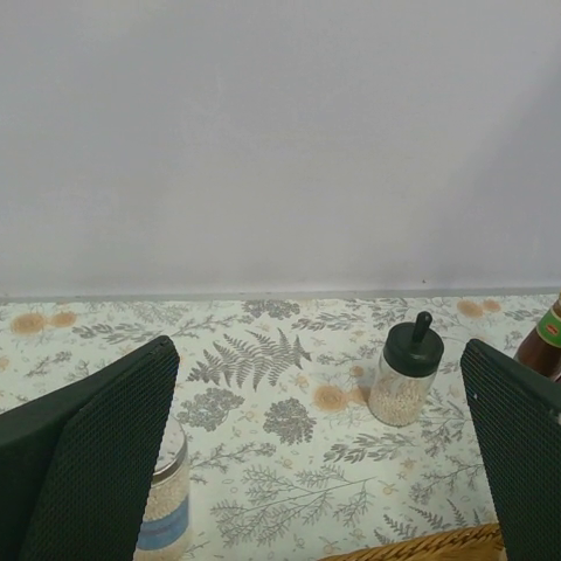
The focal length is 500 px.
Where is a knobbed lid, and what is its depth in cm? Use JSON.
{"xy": [414, 345], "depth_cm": 53.2}
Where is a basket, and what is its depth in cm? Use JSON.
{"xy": [462, 540], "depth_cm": 42.6}
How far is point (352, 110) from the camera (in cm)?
60.0
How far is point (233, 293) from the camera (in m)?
0.729
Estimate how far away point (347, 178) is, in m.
0.658
